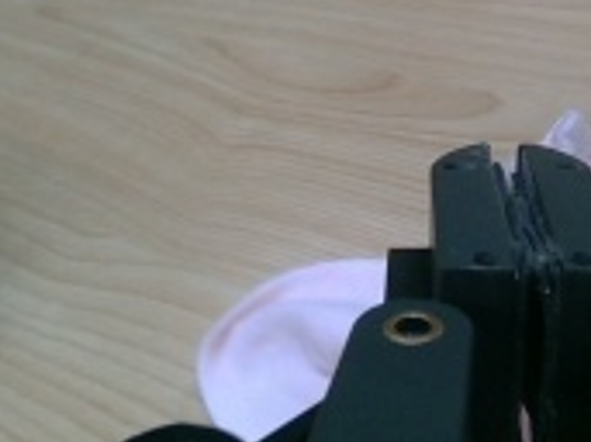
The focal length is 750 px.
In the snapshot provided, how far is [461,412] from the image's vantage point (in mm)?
62

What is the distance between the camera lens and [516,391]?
0.082 metres

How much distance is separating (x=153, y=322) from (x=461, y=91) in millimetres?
125

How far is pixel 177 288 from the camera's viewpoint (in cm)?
25.3

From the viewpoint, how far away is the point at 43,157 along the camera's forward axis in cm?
32.5

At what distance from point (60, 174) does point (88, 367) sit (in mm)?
94

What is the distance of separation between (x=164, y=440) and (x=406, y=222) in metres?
0.172

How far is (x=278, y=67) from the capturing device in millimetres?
300

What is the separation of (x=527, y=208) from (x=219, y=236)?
16.8cm

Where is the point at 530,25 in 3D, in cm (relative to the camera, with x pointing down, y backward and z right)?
(-7.1, -25.8, 8.5)

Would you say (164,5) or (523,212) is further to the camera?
(164,5)

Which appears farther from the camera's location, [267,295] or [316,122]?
[316,122]

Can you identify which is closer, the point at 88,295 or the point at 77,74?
the point at 88,295

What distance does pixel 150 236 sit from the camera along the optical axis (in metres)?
0.272

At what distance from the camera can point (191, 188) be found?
278 mm

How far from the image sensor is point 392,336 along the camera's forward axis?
74mm

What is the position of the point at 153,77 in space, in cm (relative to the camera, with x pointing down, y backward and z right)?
(-6.1, -32.8, -5.8)

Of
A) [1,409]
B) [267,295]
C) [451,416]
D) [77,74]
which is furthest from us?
[77,74]

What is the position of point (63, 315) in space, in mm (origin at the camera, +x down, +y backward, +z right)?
(30, -266, -73)

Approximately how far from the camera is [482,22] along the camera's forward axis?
0.883 ft

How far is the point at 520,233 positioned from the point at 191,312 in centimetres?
16.7

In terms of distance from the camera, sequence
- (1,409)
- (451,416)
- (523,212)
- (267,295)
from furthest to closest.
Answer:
(1,409) → (267,295) → (523,212) → (451,416)
